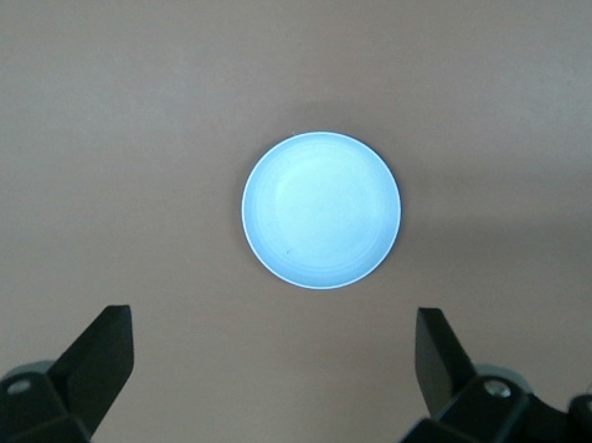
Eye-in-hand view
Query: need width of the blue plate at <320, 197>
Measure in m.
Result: 0.199 m.
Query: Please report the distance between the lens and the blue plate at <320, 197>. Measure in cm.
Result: 62.0 cm.
